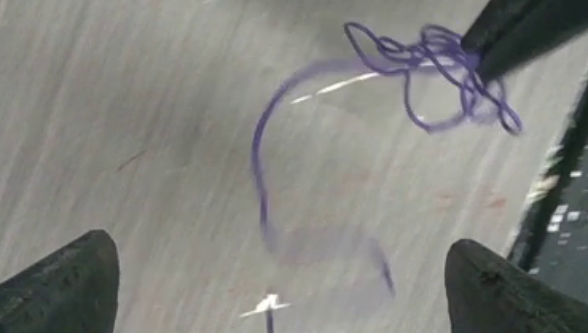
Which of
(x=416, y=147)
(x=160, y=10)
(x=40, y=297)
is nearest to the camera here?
(x=40, y=297)

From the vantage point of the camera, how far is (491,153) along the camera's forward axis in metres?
0.333

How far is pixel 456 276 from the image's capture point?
0.142 m

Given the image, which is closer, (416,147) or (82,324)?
(82,324)

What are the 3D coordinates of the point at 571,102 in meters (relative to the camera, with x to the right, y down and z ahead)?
(0.134, -0.031, 0.334)

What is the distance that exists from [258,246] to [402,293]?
0.075 meters

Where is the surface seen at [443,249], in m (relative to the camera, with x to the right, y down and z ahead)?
(0.073, 0.040, 0.337)

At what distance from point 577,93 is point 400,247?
114 mm

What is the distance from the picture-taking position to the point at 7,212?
0.311m

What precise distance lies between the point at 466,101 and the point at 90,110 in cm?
17.4

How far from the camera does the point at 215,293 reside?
327mm

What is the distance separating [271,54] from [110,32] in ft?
0.237

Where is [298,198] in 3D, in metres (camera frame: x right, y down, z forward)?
(0.002, 0.015, 0.325)

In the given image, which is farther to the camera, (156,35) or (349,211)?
(349,211)

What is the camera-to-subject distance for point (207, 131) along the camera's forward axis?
0.316 metres

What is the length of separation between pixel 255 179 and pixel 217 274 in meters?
0.049

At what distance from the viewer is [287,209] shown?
325 millimetres

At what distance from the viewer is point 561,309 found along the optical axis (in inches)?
3.96

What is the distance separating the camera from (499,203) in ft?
1.104

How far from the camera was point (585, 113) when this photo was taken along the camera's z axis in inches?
13.21

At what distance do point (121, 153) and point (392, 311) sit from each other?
15.0 cm

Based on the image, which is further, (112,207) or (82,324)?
(112,207)

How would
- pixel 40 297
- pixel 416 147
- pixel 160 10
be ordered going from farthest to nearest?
1. pixel 416 147
2. pixel 160 10
3. pixel 40 297
